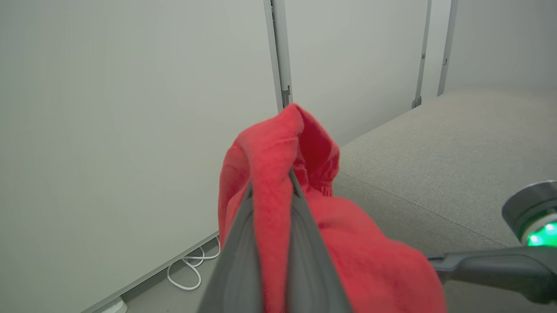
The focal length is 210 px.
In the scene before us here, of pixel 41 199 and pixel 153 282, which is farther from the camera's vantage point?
pixel 153 282

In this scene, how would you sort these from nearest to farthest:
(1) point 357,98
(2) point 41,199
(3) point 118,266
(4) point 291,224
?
(4) point 291,224 → (2) point 41,199 → (3) point 118,266 → (1) point 357,98

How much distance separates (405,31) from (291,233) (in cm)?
140.9

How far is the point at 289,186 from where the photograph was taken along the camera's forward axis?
0.275 ft

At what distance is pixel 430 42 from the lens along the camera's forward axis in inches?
50.25

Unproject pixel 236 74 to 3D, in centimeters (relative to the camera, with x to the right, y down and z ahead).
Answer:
(-12.7, -22.6, 64.3)

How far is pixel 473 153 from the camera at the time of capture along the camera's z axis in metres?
0.460

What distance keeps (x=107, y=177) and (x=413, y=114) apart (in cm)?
94.8

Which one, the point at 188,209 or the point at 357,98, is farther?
the point at 357,98

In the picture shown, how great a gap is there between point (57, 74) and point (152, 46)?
198mm

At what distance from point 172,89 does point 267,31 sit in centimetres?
34.3

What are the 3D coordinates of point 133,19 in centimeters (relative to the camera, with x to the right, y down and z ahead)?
(-32.5, -29.0, 45.9)

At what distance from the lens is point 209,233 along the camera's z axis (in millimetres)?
733

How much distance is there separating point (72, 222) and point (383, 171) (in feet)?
2.438

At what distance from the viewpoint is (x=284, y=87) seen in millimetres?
770

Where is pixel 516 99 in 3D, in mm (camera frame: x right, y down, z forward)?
(825, -175, 697)

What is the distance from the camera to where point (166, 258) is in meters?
0.661

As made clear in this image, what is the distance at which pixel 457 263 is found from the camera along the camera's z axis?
9.0 centimetres

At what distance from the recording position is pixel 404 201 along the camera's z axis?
41.4 cm

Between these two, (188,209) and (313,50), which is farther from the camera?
(313,50)

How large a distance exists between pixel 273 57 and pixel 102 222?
0.680 meters

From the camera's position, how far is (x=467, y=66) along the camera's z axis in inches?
46.32

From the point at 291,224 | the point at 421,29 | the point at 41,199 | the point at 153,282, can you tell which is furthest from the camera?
the point at 421,29
